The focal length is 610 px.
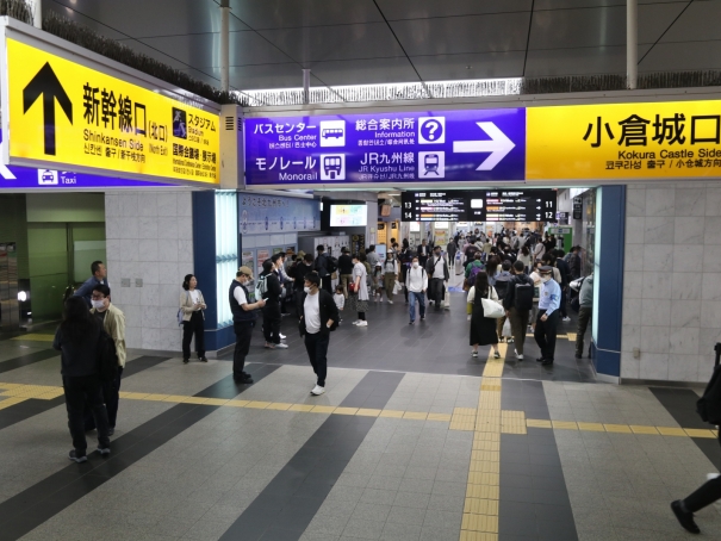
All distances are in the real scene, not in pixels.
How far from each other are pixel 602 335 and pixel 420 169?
10.7 feet

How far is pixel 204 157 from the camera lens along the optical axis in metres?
8.37

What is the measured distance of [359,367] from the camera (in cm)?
875

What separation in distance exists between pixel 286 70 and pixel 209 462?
714 centimetres

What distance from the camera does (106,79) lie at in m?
5.92

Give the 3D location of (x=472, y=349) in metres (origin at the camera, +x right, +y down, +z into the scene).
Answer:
(1.79, 1.26, 9.72)

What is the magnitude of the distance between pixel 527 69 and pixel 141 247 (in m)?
6.99

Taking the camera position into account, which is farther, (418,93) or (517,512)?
(418,93)

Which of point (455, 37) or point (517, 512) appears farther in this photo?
point (455, 37)

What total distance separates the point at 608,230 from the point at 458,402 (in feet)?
9.89

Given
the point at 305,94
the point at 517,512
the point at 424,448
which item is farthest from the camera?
the point at 305,94

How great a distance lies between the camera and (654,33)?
8332 millimetres

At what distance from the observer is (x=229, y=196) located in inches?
380

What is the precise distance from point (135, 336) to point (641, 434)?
735 centimetres

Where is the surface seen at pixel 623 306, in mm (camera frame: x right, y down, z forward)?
(3388, 468, 7811)

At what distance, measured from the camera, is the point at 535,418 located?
649 cm

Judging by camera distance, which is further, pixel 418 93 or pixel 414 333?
pixel 414 333

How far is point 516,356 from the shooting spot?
30.6 feet

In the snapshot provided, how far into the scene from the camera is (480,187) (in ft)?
27.5

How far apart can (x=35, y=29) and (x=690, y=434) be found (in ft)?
22.9

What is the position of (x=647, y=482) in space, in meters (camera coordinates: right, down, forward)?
(2.33, 1.72, 4.92)

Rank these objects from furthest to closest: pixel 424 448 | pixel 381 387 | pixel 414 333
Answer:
pixel 414 333 → pixel 381 387 → pixel 424 448

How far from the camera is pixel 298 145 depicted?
8799 millimetres
